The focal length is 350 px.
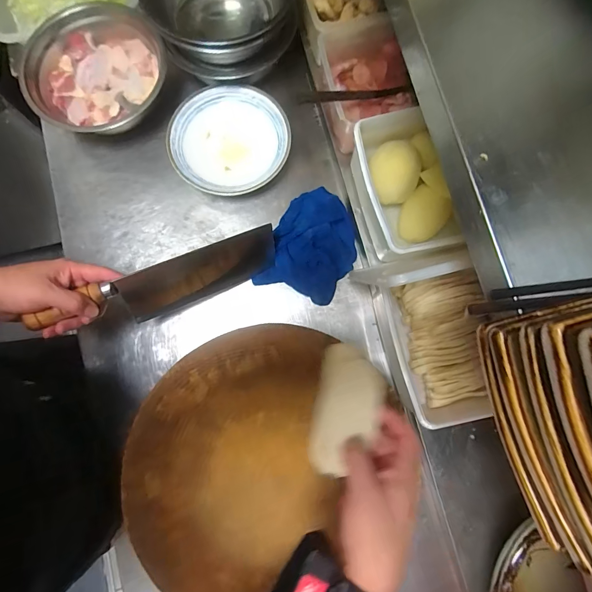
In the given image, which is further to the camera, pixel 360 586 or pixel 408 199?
pixel 408 199

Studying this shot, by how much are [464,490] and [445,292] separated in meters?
0.30

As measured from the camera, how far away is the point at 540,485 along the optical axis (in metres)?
0.19

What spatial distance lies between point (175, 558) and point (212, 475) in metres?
0.10

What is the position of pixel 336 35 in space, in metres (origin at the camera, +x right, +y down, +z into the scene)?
(0.062, -0.395, 0.533)

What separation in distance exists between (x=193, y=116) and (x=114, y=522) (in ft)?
2.14

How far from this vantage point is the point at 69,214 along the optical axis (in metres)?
0.60

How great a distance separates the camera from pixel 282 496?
433mm

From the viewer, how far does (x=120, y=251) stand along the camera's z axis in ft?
1.92

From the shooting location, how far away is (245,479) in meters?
0.44

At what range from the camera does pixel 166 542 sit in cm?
42.4

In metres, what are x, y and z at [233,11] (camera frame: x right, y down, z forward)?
(-0.112, -0.511, 0.630)

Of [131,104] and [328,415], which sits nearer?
[328,415]

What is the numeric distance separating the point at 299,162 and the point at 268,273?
205 millimetres

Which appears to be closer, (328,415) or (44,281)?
(328,415)

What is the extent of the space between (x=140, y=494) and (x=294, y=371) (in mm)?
240

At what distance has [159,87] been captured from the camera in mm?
550

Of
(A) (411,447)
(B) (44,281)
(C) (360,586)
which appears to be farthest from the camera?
(B) (44,281)

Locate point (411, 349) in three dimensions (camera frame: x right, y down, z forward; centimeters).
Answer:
(16.6, 7.6, 50.4)

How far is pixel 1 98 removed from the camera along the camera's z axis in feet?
2.13

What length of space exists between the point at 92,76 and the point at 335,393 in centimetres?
65.8

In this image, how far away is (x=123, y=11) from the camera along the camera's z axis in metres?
0.59

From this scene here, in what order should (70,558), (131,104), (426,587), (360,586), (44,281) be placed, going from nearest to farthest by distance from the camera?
(360,586), (44,281), (70,558), (426,587), (131,104)
